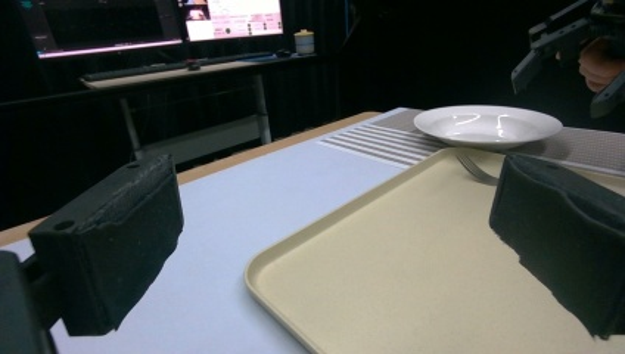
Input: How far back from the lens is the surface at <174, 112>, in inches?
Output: 75.6 inches
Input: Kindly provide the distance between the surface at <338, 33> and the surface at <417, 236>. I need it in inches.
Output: 92.7 inches
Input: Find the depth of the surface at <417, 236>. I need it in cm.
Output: 30.6 centimeters
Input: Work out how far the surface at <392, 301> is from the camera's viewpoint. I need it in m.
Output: 0.238 meters
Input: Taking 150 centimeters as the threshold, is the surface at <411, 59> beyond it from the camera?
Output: no
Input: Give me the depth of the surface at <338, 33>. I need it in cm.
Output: 237.2 centimeters
